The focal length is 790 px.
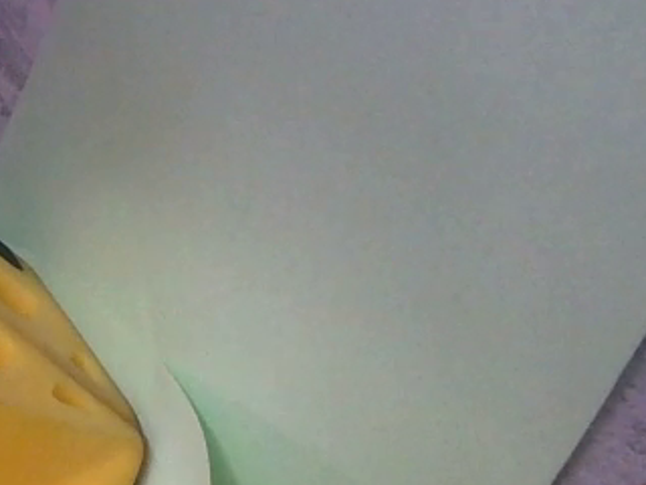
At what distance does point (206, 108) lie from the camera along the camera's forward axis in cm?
10.5

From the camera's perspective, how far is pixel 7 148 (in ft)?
0.416

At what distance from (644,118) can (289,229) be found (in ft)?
0.128

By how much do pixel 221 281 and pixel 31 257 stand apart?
39mm

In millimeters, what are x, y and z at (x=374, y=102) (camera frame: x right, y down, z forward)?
(5, -16, 92)

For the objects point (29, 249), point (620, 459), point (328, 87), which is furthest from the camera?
point (29, 249)

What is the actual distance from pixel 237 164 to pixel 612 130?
0.044 meters

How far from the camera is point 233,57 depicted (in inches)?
4.07

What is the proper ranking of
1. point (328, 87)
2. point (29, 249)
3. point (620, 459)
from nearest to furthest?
point (620, 459) → point (328, 87) → point (29, 249)

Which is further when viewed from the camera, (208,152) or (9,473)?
(208,152)

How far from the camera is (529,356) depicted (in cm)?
8.0

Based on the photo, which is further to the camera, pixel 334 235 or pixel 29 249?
pixel 29 249

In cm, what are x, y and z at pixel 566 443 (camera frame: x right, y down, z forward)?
(2.3, 1.9, 7.7)

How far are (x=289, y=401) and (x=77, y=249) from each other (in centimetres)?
4.3

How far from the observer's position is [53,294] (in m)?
0.117

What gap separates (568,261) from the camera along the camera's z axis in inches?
3.11

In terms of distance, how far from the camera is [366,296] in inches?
3.53

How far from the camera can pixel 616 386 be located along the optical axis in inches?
2.97

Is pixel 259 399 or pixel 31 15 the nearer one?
pixel 259 399

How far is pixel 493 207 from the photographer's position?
8.3 centimetres

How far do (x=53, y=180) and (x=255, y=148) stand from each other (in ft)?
0.128

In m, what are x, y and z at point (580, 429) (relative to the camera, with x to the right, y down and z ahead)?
(0.024, 0.017, 0.077)
